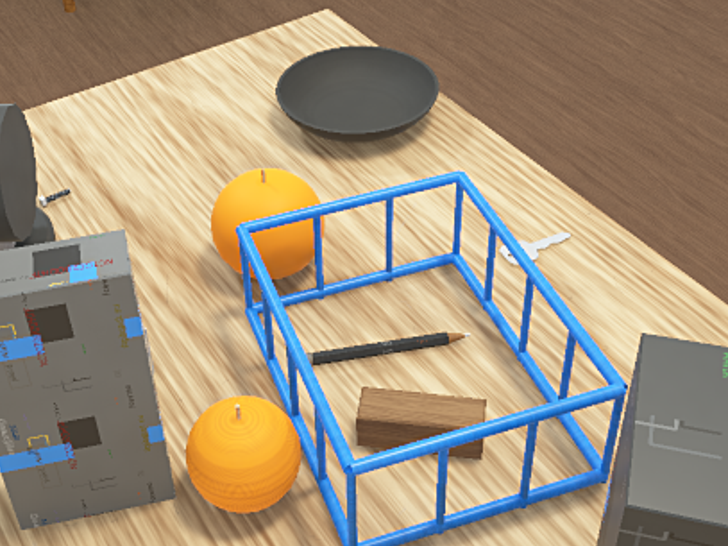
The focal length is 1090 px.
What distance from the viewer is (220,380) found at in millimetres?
684

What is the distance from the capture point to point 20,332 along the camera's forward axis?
507 mm

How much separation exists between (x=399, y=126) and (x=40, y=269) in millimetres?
397

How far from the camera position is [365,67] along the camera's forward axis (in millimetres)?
932

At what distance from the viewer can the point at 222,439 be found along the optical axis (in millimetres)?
576

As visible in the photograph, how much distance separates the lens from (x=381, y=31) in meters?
2.530

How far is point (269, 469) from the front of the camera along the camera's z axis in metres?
0.577

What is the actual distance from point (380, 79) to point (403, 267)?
241mm

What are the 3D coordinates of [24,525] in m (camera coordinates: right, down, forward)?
(-0.189, 0.140, 0.598)

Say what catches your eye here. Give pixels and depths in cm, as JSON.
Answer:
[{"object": "box", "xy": [703, 512], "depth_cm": 41.4}, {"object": "block", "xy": [415, 419], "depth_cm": 62.5}, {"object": "bowl", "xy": [356, 93], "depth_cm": 92.2}]

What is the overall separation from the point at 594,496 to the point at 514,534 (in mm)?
53

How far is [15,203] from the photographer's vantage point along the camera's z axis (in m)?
0.684

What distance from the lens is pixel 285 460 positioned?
58.3cm

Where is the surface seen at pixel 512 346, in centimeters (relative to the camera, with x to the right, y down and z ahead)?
(9.3, 4.6, 69.5)
